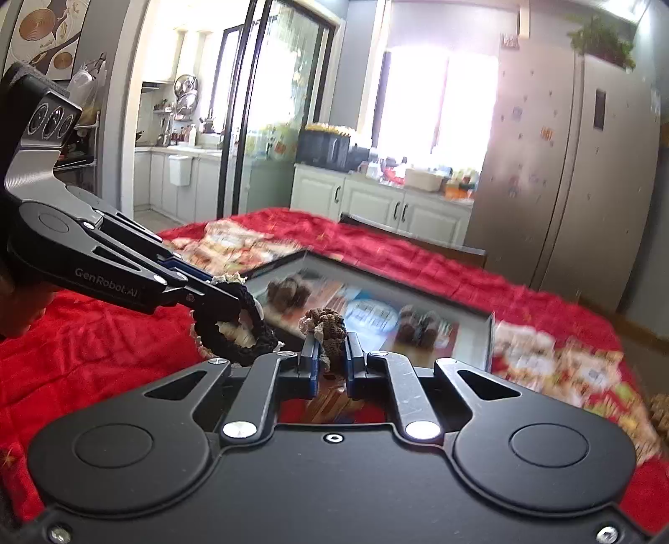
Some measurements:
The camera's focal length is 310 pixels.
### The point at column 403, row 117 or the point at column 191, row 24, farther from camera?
I think the point at column 191, row 24.

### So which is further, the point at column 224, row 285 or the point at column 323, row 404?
The point at column 323, row 404 is the farther one.

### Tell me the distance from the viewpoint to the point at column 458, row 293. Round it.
The point at column 458, row 293 sits about 0.54 meters away.

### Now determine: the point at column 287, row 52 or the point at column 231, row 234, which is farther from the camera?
The point at column 287, row 52 is deeper.

